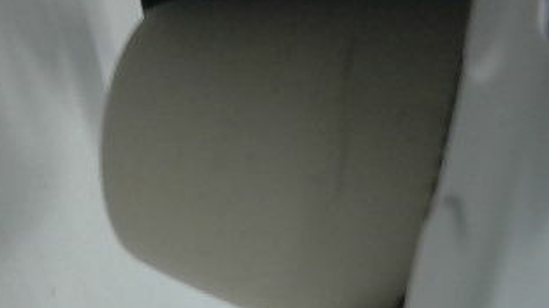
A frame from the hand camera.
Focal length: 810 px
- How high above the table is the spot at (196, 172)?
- 8.8 cm.
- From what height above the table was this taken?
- 13.0 cm.
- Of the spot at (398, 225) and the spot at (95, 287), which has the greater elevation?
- The spot at (398, 225).
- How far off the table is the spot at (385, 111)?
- 11.7 cm.
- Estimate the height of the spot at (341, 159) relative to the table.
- 11.1 cm.
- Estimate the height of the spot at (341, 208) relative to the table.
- 11.1 cm.
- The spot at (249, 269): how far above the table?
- 9.6 cm.
